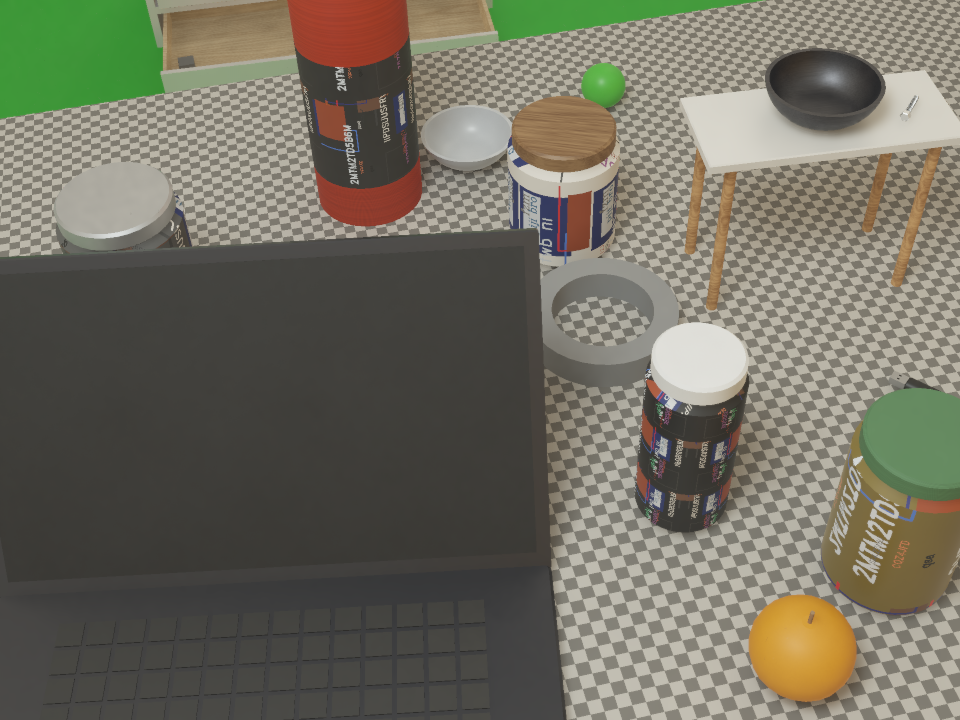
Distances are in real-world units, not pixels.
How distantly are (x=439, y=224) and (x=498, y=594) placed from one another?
367mm

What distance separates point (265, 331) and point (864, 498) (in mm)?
361

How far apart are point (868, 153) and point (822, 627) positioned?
0.339 metres

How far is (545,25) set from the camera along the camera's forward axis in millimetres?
2835

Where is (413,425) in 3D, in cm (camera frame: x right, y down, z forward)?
(-4.1, 4.0, 76.8)

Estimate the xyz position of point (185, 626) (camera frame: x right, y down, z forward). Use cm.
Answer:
(-18.1, 16.4, 77.4)

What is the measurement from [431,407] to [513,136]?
0.885 ft

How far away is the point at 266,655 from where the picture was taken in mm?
760

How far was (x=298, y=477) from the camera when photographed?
77.6 centimetres

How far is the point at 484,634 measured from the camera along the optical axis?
0.764 metres

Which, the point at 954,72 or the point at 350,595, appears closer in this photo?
the point at 350,595

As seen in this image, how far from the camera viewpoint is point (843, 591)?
0.780 meters

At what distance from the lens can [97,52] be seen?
281.9 centimetres

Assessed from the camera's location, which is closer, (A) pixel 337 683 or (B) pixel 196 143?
(A) pixel 337 683

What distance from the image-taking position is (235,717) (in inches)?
28.82

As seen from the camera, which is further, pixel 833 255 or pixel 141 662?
pixel 833 255

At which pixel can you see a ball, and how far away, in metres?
(603, 84), 1.114 metres

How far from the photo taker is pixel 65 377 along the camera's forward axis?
754 millimetres
